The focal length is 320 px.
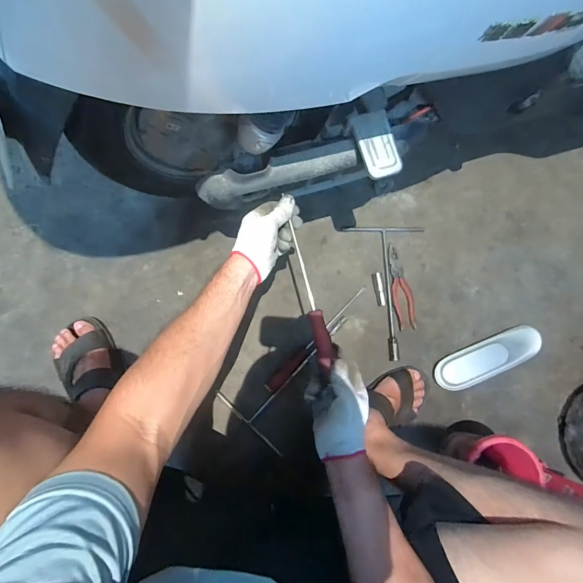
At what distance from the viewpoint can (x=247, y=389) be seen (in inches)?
26.81

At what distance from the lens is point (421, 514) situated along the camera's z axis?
0.406 m

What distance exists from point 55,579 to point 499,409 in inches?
32.97

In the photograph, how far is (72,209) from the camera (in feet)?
2.314

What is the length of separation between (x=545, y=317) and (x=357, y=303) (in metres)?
0.476

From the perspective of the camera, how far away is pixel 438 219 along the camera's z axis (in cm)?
78.0

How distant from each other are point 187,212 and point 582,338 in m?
0.983

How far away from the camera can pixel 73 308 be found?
2.203ft

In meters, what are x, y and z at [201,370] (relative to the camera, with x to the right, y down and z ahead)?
(-0.101, 0.089, 0.364)

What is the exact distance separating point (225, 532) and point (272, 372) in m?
0.299

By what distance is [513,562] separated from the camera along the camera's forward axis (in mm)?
337

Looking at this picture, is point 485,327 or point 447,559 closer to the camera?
point 447,559

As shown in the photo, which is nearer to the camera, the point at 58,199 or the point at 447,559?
the point at 447,559

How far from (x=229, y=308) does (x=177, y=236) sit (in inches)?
14.76

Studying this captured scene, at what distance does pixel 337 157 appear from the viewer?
1.475ft

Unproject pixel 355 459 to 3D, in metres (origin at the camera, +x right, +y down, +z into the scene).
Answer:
(0.079, 0.207, 0.397)

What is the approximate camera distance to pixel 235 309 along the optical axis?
0.420 m

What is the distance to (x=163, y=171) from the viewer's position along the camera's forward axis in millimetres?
528

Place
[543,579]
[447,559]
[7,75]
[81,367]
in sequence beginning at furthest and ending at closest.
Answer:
[81,367], [447,559], [543,579], [7,75]

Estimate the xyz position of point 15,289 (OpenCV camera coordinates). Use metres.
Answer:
(-0.576, -0.005, 0.672)

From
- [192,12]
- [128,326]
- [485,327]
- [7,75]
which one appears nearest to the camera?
[192,12]

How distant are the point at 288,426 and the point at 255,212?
449 mm

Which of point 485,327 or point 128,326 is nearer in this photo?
point 128,326
